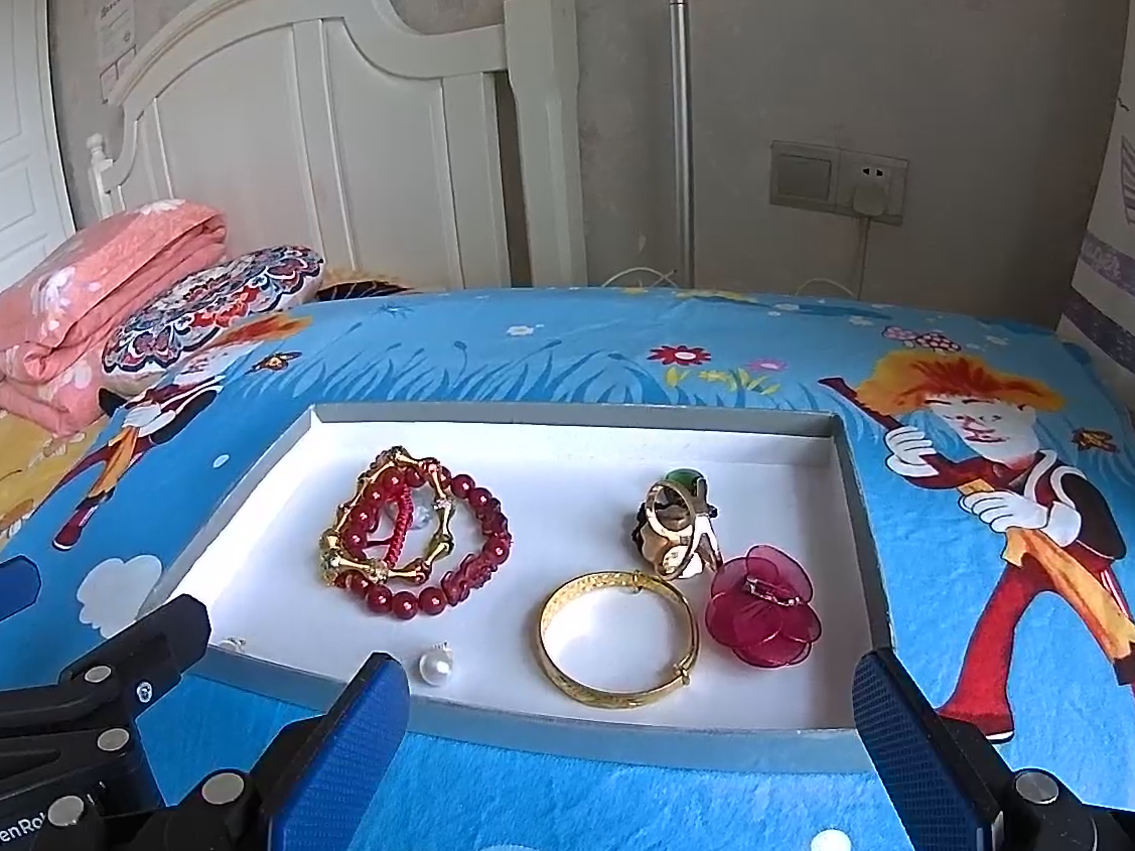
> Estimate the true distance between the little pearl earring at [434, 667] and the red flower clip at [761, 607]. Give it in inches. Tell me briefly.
Roughly 4.7 in.
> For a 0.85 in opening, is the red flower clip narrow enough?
No.
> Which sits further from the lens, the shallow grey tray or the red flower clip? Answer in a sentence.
The red flower clip is farther.
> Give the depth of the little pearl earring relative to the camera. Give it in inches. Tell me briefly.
8.5 in or so.
